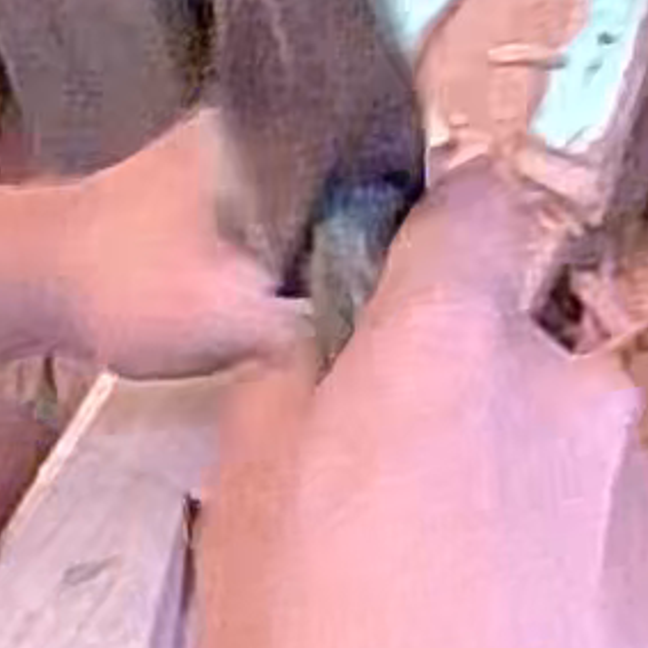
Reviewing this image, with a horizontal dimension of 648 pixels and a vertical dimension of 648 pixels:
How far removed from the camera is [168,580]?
517mm

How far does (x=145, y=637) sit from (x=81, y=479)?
62 millimetres

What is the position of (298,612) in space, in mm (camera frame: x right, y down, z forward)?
(-3, 40, 217)

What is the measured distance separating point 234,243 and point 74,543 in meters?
0.189

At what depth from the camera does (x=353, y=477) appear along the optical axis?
22.5 centimetres

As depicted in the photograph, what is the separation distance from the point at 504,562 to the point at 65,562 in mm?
330

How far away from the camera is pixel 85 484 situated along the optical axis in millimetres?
539

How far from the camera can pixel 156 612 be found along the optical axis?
0.514m

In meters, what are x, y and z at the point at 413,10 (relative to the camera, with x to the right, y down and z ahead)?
(0.041, -0.143, 0.696)

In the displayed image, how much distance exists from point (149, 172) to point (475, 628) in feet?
0.705

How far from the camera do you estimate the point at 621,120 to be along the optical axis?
655 mm

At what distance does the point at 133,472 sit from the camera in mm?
536

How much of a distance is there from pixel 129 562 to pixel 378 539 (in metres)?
0.312

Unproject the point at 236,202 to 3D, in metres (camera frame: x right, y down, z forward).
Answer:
(-0.021, -0.029, 0.371)

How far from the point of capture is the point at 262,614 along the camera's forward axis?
219 millimetres

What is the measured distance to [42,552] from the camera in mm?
527

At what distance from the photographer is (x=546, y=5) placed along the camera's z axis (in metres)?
0.677
